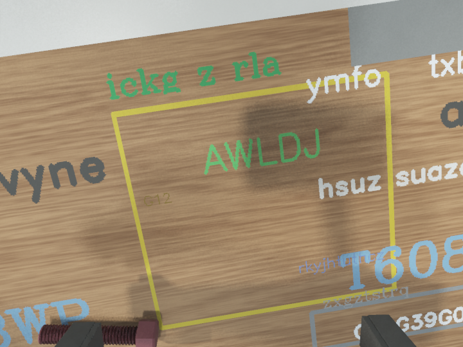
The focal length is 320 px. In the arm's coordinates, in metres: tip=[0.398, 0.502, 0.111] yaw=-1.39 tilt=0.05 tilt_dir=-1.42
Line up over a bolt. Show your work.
Bolt: at (110, 334)
Where the gripper would land: (226, 266)
Offset right in the picture ≈ -0.064 m
Offset up in the picture ≈ -0.032 m
Picture right, in the arm's axes = (cos(yaw), sin(yaw)) = (cos(-1.39), sin(-1.39)) = (0.180, -0.984)
Picture up, in the arm's axes = (-sin(yaw), cos(yaw)) = (0.984, 0.180)
Move = offset right × picture right + offset up × picture up = -0.064 × (0.180, -0.984) + (-0.032) × (0.984, 0.180) = (-0.043, 0.057) m
New position = tip + move = (0.398, 0.502) + (-0.043, 0.057) = (0.355, 0.559) m
Length of the move = √((-0.043)² + 0.057²) = 0.071 m
Lined up to begin with (within 0.02 m)? 0.071 ≥ 0.02, so no
